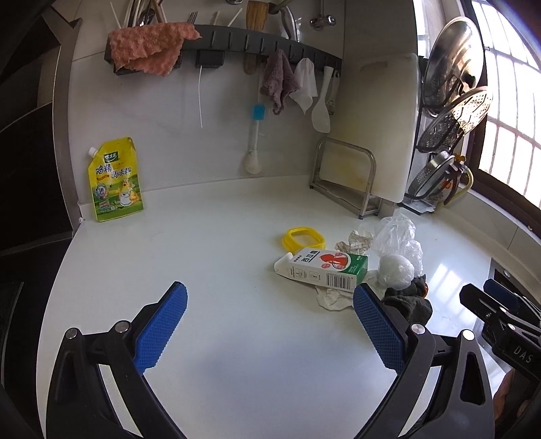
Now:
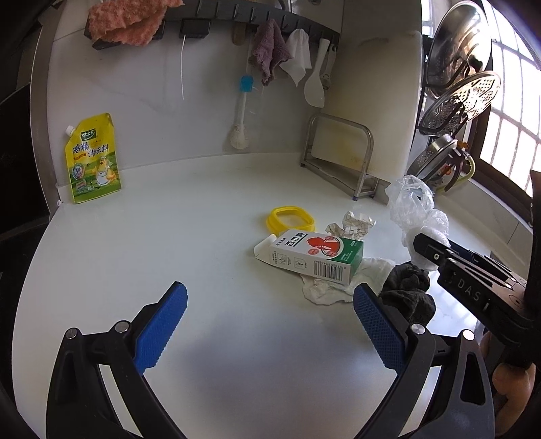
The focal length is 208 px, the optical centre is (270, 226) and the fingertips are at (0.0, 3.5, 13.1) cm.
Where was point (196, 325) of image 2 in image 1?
[211, 332]
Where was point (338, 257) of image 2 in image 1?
[347, 269]
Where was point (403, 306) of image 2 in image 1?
[402, 308]
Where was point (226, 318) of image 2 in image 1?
[242, 327]
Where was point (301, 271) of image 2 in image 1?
[315, 283]
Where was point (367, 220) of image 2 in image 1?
[369, 236]
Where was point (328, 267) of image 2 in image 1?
[338, 278]
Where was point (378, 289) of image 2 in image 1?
[381, 296]
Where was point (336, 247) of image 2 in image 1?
[345, 261]
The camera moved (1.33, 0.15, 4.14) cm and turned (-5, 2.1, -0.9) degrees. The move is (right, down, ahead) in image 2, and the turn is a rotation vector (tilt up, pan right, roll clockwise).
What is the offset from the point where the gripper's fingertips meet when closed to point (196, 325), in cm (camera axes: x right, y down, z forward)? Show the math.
Same point in image 1: (211, 332)
Lens distortion: too large to triangulate
Depth by eye ≈ 17.4 cm
Right of the camera ≈ -7.1 cm
Down from the camera ≈ 9.5 cm
Offset = (right, down, depth) - fingertips = (-7.1, 9.5, 17.4) - (0.0, 3.5, 13.1) = (-7.1, 6.0, 4.3) cm
Between the fingers? no
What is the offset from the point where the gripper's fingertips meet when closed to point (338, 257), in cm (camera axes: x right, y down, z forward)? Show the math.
Same point in image 1: (347, 269)
Lens distortion: small
Corrected for the turn = (347, 269) rotated by (5, -2.1, 0.9) degrees = (337, 251)
Disparity in y = 251 - 257 = -6 px, too small to triangulate
Depth by eye ≈ 19.6 cm
Right of the camera ≈ 6.7 cm
Down from the camera ≈ 3.1 cm
Offset = (right, down, depth) - fingertips = (6.7, 3.1, 19.6) - (0.0, 3.5, 13.1) = (6.7, -0.4, 6.5) cm
Between the fingers? no
